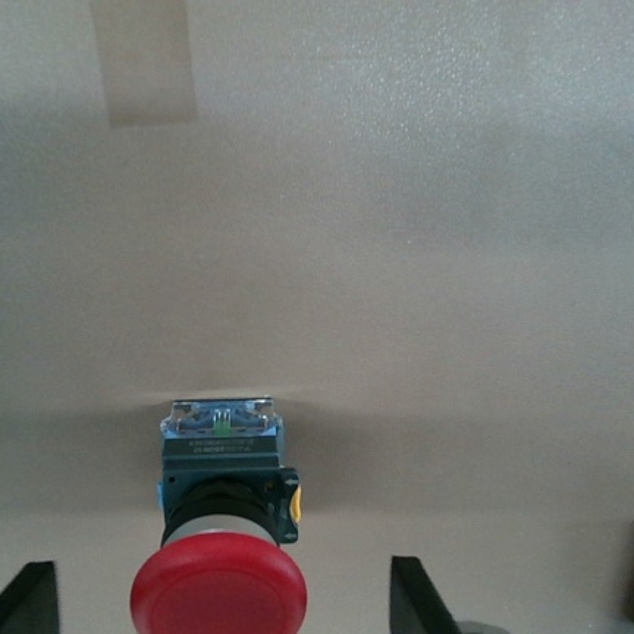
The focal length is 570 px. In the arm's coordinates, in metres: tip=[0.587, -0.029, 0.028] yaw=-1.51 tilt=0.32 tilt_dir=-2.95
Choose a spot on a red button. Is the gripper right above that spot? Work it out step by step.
Red button: pixel (217, 598)
Where the gripper would land: (227, 573)
Gap right in the picture ≈ -0.001 m
Gap up in the picture ≈ 0.020 m (measured parallel to the ground, though from here the point appears below the landing spot)
Picture right, in the arm's axes = (cos(yaw), sin(yaw)) = (cos(-1.51), sin(-1.51)) = (0.061, -0.998)
Picture up, in the arm's axes = (-sin(yaw), cos(yaw)) = (0.998, 0.061)
Move = gap right · picture right + gap up · picture up = -0.001 · (0.061, -0.998) + 0.020 · (0.998, 0.061) = (0.020, 0.002) m
Target = tip + move = (0.587, -0.029) + (0.020, 0.002) = (0.607, -0.027) m
Length of the move = √(0.020² + 0.002²) = 0.02010 m
Lined up (within 0.02 m)? 0.02010 ≥ 0.02, so no
